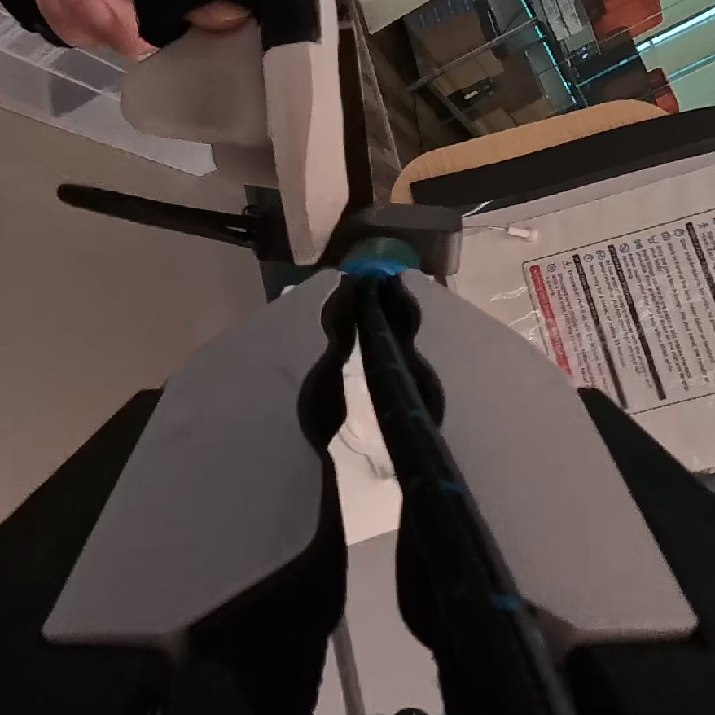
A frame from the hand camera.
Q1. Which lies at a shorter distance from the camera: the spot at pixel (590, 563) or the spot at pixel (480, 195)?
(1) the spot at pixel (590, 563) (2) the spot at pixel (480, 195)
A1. 1

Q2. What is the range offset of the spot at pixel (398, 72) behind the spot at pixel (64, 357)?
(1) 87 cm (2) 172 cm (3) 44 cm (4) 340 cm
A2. 4

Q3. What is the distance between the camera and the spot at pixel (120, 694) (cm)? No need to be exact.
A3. 6 cm

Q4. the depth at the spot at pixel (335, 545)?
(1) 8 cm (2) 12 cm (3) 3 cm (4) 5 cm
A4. 1

